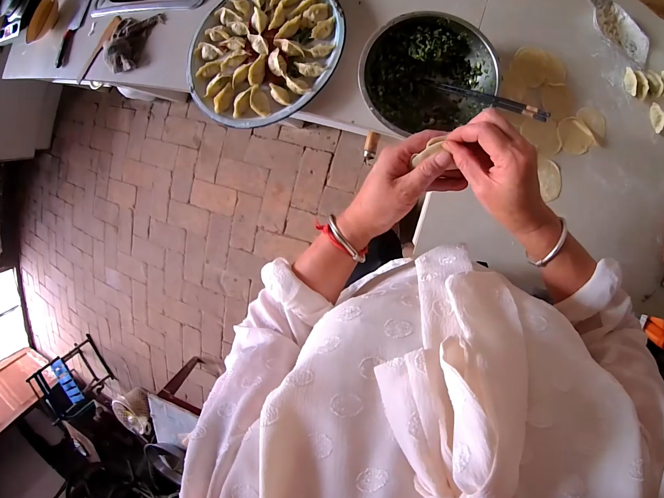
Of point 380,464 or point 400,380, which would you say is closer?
point 380,464

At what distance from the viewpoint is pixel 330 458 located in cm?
18.1

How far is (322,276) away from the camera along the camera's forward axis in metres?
0.37

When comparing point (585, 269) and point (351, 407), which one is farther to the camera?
point (585, 269)

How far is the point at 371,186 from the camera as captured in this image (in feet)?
1.11

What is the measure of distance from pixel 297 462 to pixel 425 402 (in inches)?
3.48

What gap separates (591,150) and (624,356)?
434mm

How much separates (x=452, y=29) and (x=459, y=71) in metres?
0.08

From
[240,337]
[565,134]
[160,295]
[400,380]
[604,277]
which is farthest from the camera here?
[160,295]

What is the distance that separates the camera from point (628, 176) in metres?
0.47

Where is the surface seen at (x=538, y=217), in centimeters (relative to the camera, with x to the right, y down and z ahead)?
(19.2, -2.9, 27.5)

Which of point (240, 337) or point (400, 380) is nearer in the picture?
point (400, 380)

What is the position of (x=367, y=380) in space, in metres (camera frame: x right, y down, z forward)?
(0.021, 0.090, 0.219)

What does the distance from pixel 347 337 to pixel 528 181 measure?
0.665ft

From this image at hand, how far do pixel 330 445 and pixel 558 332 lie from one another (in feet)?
0.63

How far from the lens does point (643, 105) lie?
419mm

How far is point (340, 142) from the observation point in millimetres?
1246

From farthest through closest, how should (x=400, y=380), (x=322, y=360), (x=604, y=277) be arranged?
(x=604, y=277), (x=322, y=360), (x=400, y=380)

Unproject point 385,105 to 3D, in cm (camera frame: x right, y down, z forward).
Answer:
(7.9, -23.0, 50.5)

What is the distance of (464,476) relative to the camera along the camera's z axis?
0.432 feet

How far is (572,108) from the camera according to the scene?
463 millimetres

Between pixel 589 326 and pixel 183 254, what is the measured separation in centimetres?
156.8

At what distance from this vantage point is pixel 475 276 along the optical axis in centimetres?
27.5
